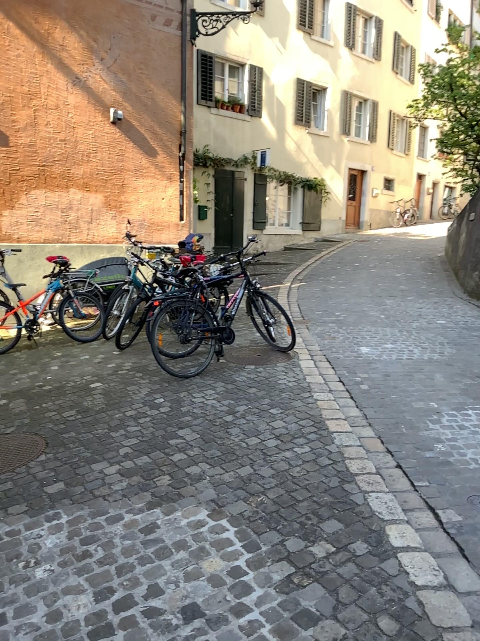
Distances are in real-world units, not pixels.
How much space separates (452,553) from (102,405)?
2755 mm

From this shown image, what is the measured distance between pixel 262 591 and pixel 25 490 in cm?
156

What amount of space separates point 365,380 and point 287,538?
7.86 feet

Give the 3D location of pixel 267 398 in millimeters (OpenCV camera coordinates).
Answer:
(206, 616, 4152)

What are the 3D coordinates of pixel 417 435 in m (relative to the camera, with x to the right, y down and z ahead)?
(1.14, 0.76, 3.46)

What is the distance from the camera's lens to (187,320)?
485 centimetres

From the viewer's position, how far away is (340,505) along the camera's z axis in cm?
260

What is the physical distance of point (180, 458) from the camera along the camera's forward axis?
3.20 meters

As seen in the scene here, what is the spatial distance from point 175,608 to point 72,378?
3.21 meters

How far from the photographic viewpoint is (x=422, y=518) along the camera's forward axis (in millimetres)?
2516

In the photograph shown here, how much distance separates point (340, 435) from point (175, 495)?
1.19 meters

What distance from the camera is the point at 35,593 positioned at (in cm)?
213

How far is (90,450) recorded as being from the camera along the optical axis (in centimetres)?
339

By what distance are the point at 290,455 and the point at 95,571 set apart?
4.30ft

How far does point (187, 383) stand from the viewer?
4598mm

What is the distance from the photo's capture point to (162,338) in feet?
15.6

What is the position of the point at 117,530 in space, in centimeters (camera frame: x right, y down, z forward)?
(-58, 99, 250)

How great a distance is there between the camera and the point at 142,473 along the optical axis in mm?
3043
